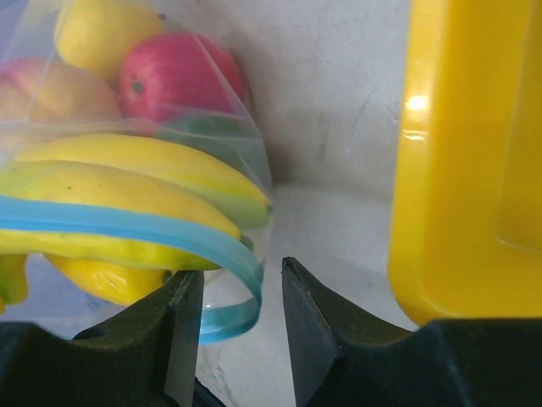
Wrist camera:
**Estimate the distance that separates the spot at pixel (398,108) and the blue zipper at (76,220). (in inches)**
6 in or so.

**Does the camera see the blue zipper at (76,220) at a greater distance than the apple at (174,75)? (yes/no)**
No

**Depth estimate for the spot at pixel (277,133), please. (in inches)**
Roughly 9 in from the viewpoint.

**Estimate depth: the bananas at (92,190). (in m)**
It's 0.11 m away.

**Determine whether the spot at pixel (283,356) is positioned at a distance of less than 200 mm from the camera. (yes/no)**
No

